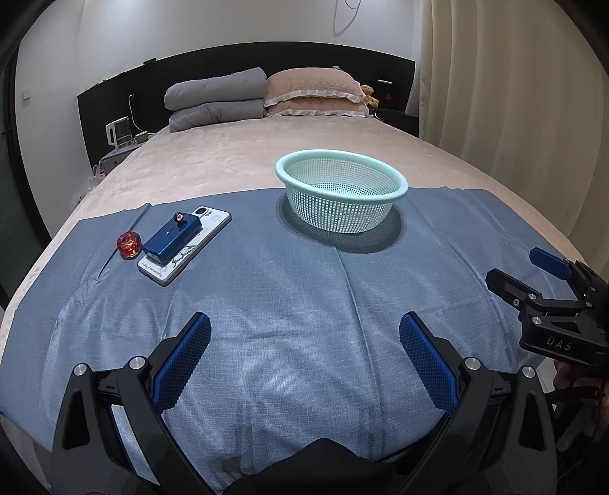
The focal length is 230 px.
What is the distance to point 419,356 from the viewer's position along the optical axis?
7.9 cm

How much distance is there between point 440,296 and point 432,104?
172.2 cm

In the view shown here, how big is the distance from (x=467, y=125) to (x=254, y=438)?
175.0cm

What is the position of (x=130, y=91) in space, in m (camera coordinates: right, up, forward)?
(-1.347, 1.220, 1.143)

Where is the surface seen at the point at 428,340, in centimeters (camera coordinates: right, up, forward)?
(4.8, -3.6, 7.6)

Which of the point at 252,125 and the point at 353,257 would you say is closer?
the point at 353,257

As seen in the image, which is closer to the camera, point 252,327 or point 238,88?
point 252,327

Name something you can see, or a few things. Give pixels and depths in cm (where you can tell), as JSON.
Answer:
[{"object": "white phone", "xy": [185, 244], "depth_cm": 31.5}, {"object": "blue cloth", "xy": [297, 297], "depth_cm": 25.6}, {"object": "kettle", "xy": [120, 131], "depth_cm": 114.8}, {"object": "red glassy bauble", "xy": [128, 244], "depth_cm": 29.7}, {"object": "beige bed", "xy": [267, 152], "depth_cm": 65.0}, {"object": "mint mesh basket", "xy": [343, 190]}]

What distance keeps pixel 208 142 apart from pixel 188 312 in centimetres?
79.5

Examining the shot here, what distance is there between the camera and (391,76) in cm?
152.5

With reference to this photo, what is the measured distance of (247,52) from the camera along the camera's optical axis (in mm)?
1241

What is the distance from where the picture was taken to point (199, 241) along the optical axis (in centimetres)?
32.1

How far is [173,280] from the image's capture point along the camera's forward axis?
0.901 feet

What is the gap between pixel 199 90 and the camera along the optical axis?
1.044 metres

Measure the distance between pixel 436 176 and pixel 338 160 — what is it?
33.0 cm

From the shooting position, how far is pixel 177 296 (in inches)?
9.82

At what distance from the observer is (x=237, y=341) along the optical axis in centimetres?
21.2

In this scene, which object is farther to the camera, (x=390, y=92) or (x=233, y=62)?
(x=390, y=92)
